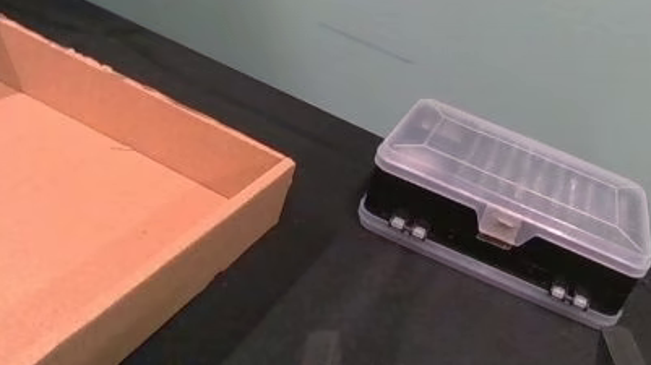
From the image, estimate how long the plastic case really is. Answer: 14.9 cm
